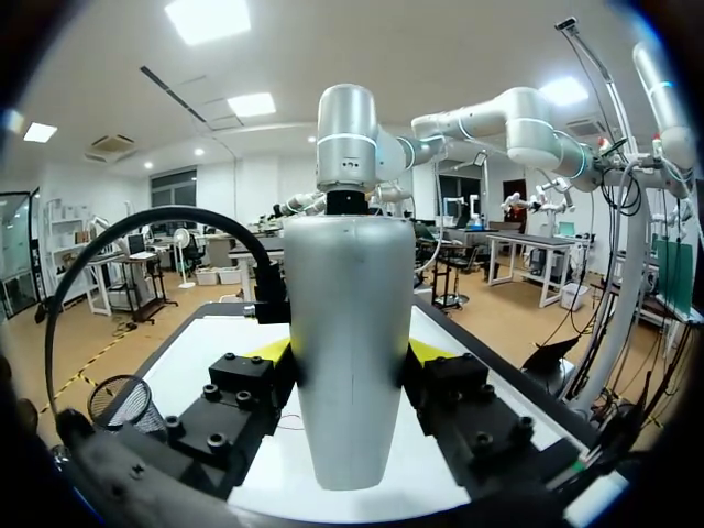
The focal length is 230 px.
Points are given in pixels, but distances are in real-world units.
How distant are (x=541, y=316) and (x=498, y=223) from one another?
340.2 cm

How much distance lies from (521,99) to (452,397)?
0.564m

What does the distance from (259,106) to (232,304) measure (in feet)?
10.035

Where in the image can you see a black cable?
[121, 230]

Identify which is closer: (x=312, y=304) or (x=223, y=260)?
(x=312, y=304)

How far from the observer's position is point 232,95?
6.875ft

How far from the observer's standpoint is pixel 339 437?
0.286ft

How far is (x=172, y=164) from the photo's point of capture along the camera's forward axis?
3.964 metres

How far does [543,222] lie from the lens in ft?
13.349

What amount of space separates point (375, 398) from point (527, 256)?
501.0 cm

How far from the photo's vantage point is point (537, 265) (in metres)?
2.878

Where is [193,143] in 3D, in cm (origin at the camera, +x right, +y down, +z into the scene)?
(-298.1, -214.2, 323.0)

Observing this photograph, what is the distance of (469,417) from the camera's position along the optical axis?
5.3 cm

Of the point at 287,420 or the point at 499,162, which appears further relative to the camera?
the point at 499,162

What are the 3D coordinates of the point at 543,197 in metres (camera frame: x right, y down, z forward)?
(2.575, -0.804, 2.248)

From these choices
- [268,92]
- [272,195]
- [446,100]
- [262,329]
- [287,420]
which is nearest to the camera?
[287,420]

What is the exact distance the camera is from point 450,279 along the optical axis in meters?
3.231

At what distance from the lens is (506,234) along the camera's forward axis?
2.982 m
